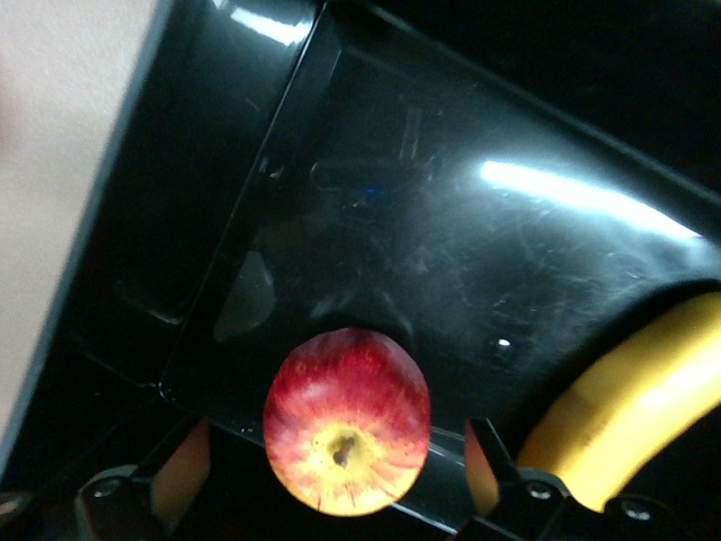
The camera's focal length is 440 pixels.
Please report the distance between the lens and pixel [676, 28]. I need it in inches. Digits only.

4.5

depth from camera for pixel [335, 285]
I need it in inches. Digits only.

8.5

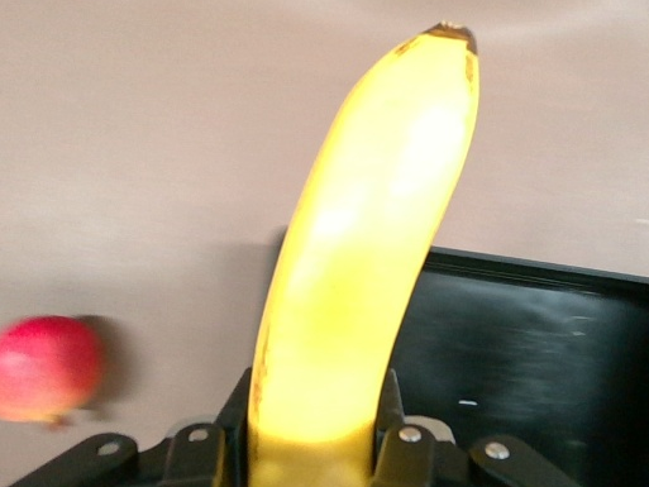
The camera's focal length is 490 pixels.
Please report the distance between the lens and pixel [577, 119]. I need it in inches. Digits only.

15.7

depth from camera for pixel [170, 454]
I need it in inches. Digits only.

4.4

